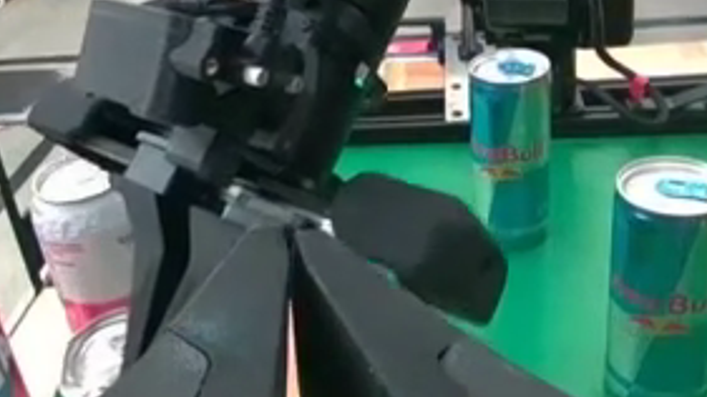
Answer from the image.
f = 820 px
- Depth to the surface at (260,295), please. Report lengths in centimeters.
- 8.3 centimeters
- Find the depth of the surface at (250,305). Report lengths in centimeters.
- 8.0 centimeters
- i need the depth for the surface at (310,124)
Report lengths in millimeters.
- 278 millimeters
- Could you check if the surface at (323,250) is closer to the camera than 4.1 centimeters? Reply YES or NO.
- NO
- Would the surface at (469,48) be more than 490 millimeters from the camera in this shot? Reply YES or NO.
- YES
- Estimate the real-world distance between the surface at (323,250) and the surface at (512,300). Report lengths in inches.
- 19.1 inches
